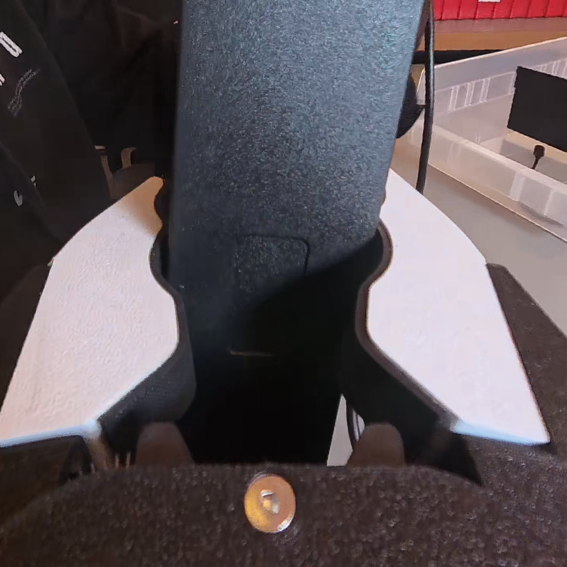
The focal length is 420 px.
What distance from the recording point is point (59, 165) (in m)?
0.336

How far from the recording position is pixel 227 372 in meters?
0.107

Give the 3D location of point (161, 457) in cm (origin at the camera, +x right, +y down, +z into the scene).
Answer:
(-1.7, 2.2, 6.2)

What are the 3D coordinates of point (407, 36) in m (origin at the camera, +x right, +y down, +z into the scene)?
(0.024, -0.047, 0.073)

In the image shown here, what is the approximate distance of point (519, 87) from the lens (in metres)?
0.462

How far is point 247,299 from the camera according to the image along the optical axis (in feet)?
0.322

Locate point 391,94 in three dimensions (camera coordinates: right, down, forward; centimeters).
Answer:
(2.1, -3.7, 7.8)

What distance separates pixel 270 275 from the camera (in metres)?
0.095

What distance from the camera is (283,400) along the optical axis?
0.371 ft

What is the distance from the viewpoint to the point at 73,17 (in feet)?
1.139

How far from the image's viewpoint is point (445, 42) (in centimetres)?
70.1

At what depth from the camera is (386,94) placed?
0.078m
